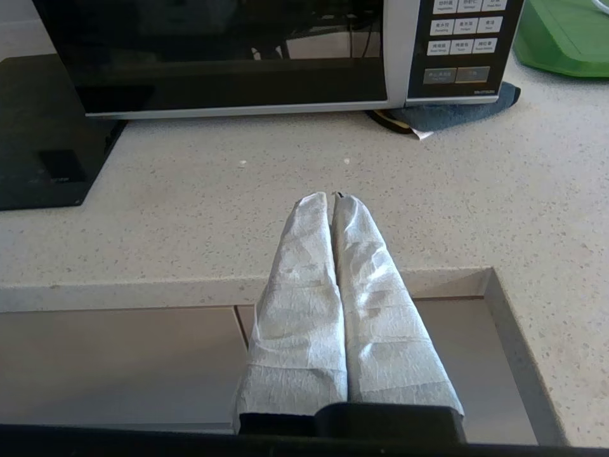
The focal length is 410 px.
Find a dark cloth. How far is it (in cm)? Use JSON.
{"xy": [452, 114], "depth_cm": 45.3}
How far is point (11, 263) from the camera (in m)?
0.344
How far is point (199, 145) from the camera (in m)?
0.422
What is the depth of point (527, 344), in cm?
27.5
